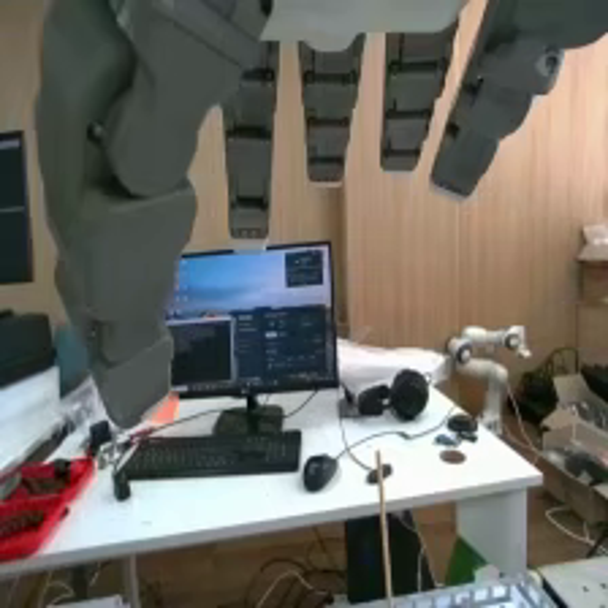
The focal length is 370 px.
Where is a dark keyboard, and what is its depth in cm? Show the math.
Position in the image: (245, 454)
Edge pixels: (128, 459), (299, 452)
Size in the image = sqrt((299 - 128)^2 + (459 - 452)^2) = 171 px
Physical size: about 43.6 cm
Depth = focal length * physical size / size in the image = 370 * 43.6 / 171 = 94.3 cm
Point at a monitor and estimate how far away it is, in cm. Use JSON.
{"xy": [242, 324], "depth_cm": 108.7}
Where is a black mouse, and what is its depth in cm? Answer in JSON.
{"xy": [318, 470], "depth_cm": 80.9}
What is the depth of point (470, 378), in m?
2.87
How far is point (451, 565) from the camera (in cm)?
129.0
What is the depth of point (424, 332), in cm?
269.6
